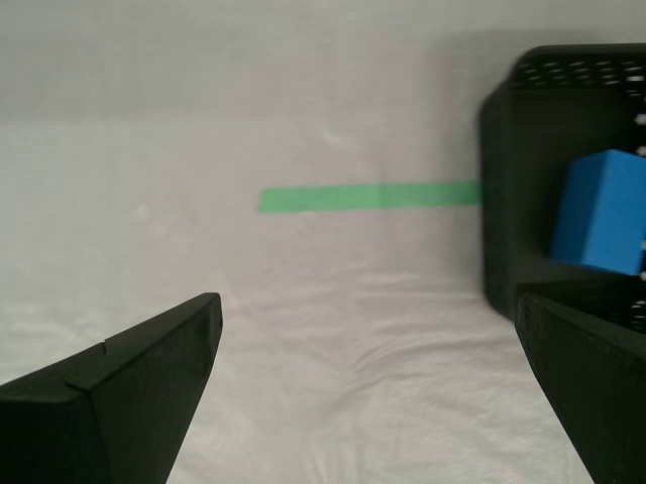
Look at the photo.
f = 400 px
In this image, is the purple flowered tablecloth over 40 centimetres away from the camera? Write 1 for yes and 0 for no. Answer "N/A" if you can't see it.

N/A

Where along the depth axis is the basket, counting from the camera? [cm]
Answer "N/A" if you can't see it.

roughly 26.3 centimetres

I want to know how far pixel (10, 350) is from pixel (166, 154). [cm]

roughly 19.0 centimetres

